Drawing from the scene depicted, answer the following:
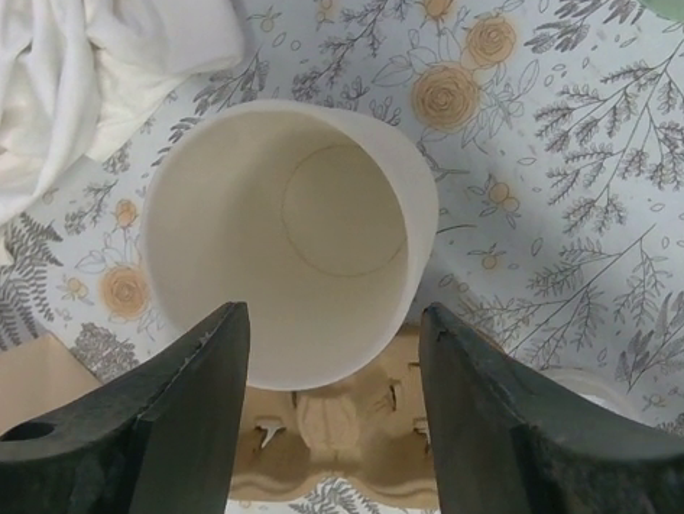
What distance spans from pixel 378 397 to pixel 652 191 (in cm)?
19.9

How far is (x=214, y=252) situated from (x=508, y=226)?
209 mm

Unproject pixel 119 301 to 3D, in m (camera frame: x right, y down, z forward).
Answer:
(-0.163, 0.033, 0.456)

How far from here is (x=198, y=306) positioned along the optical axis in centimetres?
21.0

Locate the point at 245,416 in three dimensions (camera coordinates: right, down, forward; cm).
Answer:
(-6.6, 10.8, 42.6)

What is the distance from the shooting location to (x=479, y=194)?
0.377 metres

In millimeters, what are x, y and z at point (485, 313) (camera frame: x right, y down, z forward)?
(89, 35, 390)

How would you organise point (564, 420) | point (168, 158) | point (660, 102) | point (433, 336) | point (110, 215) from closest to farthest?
point (564, 420) → point (433, 336) → point (168, 158) → point (660, 102) → point (110, 215)

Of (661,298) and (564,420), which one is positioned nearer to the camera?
(564,420)

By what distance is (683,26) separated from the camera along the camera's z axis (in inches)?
13.14

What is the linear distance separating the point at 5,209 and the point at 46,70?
10.0cm

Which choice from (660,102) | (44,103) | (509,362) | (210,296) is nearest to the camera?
(509,362)

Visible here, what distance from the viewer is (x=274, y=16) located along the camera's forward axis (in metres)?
0.389

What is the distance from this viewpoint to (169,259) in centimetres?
20.6

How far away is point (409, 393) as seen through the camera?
0.393 meters

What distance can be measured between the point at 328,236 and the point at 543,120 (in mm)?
150

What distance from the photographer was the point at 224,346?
0.126m

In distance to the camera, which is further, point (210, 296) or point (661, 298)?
point (661, 298)

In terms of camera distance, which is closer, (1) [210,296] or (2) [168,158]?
(2) [168,158]

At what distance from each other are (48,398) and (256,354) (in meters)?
0.329

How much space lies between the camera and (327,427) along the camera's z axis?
365 millimetres

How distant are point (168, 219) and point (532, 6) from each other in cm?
25.4

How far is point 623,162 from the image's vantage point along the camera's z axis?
354mm
